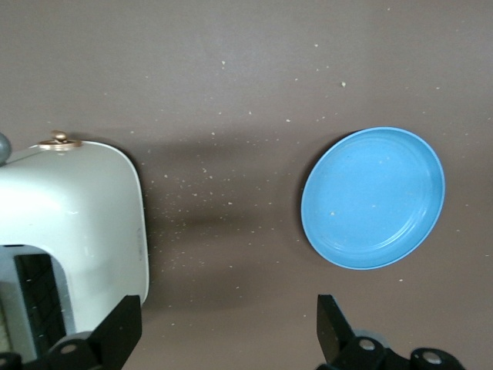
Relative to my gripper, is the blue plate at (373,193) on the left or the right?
To grasp the blue plate at (373,193), the jaws have to slide right.
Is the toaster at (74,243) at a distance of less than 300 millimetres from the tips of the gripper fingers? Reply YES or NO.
YES.
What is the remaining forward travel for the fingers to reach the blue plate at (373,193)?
The fingertips would draw level with the blue plate at (373,193) after a forward move of 0.245 metres.
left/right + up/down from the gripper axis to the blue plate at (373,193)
Aligning the claw with the blue plate at (373,193) in gripper coordinates takes 0.180 metres to the right and 0.034 metres up.
